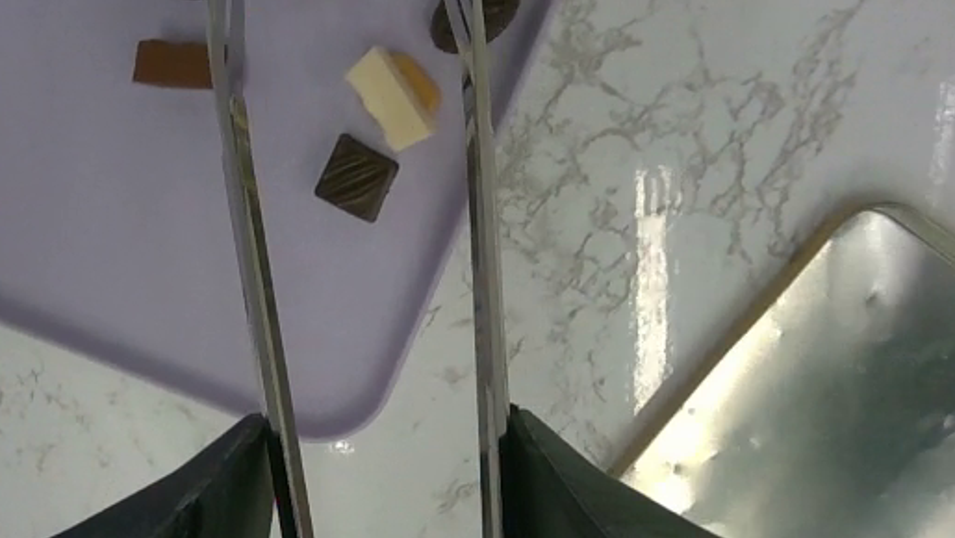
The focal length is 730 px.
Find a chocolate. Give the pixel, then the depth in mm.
(356,177), 281 millimetres
